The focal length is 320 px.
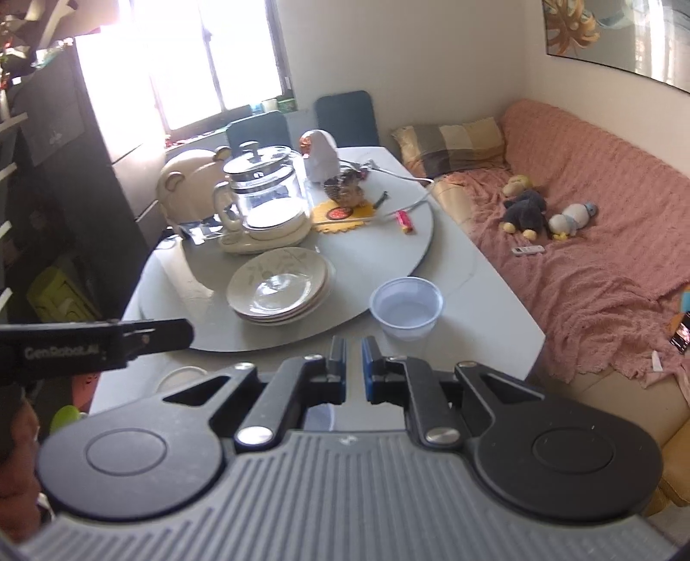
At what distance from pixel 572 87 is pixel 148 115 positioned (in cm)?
253.2

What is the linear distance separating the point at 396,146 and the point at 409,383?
2.044 metres

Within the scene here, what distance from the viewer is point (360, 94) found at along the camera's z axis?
1.704m

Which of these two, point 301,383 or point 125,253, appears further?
point 125,253

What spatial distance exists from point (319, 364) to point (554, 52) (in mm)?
2165

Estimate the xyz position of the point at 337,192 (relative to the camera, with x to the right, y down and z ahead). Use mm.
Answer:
(-31, -194, 804)

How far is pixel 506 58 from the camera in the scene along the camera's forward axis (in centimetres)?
159.7

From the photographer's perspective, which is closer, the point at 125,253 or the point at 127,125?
the point at 127,125

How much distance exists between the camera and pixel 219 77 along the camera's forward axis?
64.01 inches

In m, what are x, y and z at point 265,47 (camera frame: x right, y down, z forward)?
(-0.513, -1.345, 1.570)

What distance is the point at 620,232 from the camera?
993mm

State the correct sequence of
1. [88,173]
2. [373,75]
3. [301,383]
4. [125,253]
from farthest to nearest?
[373,75]
[125,253]
[88,173]
[301,383]

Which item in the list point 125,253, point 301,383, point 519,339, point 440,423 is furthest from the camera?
point 125,253

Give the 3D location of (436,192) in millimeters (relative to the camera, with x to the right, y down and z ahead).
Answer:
(483, -418, 1687)

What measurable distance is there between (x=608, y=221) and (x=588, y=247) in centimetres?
17.3

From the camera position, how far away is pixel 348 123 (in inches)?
69.60

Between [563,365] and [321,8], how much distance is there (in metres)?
2.042

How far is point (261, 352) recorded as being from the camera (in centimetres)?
50.7

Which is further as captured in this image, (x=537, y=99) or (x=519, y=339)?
(x=537, y=99)

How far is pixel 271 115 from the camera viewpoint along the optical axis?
1.561 metres

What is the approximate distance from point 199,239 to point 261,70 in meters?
1.413

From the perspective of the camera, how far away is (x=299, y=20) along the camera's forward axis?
4.645 ft

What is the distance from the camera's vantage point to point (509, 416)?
0.192ft
